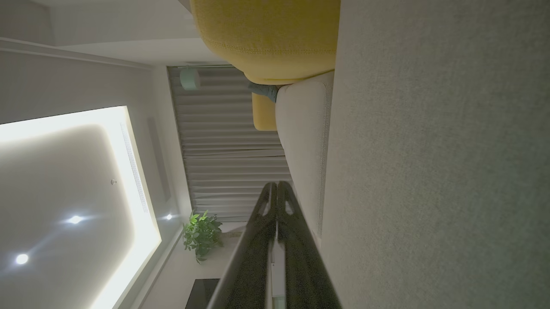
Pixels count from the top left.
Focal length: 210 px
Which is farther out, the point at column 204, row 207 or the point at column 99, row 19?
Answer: point at column 204, row 207
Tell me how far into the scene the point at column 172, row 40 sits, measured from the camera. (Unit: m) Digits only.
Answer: 1.63
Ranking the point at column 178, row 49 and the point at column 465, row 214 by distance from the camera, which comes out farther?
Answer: point at column 178, row 49
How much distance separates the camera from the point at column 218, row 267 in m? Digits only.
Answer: 3.34
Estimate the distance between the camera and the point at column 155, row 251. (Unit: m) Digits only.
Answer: 3.45
